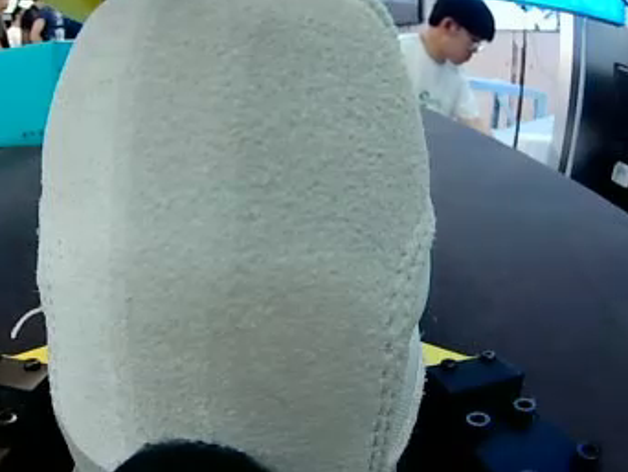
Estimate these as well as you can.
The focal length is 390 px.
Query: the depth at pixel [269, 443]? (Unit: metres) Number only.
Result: 0.049
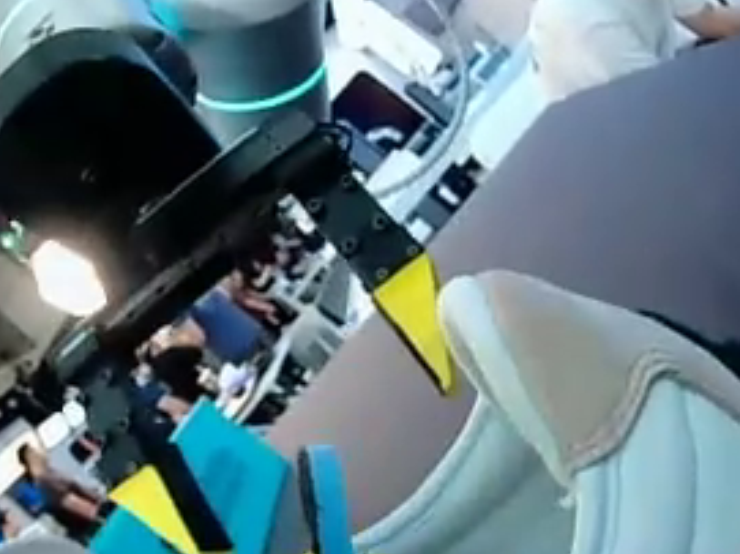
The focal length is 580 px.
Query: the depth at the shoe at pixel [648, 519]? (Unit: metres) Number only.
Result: 0.089
